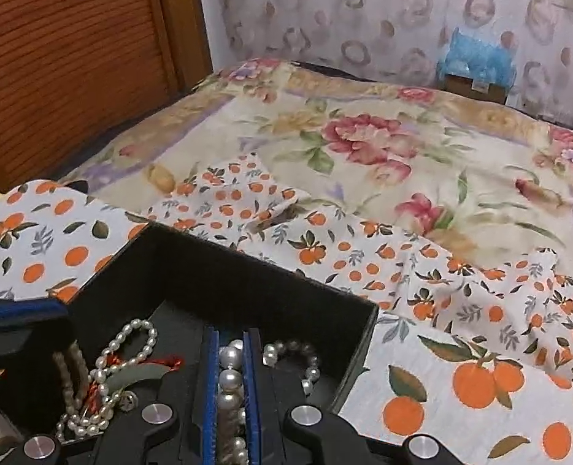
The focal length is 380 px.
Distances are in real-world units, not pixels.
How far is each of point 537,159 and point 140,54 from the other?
1.213 m

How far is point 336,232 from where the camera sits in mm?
635

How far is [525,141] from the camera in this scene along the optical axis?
92.5 centimetres

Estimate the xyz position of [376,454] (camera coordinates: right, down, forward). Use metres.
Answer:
(0.022, 0.049, 0.073)

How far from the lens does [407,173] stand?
0.818 m

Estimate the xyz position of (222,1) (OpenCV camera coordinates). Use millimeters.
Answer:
(-323, -1351, 1880)

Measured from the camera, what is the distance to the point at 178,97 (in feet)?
3.890

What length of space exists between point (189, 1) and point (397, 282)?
1903mm

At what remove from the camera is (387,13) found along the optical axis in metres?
1.598

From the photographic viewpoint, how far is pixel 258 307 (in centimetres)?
18.5

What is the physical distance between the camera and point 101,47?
2.922ft

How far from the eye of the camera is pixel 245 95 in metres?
1.123

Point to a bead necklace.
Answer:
(229, 385)

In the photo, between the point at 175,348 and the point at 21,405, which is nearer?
the point at 21,405

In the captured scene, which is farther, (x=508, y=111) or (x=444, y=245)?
(x=508, y=111)

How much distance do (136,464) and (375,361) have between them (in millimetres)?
154

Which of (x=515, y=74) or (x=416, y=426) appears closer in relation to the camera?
(x=416, y=426)

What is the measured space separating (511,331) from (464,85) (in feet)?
4.678
